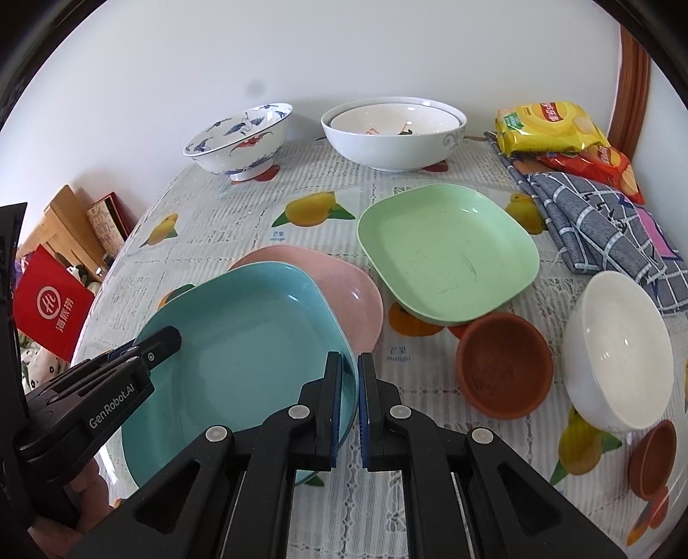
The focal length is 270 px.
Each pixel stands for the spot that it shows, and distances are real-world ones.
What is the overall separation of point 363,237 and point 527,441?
20.6cm

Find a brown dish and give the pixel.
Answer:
(505, 366)

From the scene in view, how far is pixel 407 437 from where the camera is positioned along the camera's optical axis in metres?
0.066

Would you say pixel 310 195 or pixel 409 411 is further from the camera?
pixel 310 195

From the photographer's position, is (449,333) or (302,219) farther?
(302,219)

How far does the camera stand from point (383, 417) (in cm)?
7.7

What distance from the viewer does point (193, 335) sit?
0.165 m

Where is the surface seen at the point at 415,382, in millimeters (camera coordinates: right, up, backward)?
(45, -61, -171)

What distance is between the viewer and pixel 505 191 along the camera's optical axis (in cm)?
27.4

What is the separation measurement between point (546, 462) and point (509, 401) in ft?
0.210

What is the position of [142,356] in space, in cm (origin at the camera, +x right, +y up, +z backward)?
(-12.2, -3.7, -11.7)

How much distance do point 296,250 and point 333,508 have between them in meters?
0.195

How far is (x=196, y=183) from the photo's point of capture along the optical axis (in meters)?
0.391

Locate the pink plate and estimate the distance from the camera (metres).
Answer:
(344, 284), 0.191 metres

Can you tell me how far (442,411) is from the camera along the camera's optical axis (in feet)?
0.513

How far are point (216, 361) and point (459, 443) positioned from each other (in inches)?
5.88

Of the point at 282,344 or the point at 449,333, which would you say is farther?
the point at 449,333

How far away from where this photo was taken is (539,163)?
0.980 ft

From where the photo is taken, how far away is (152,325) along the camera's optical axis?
0.486ft
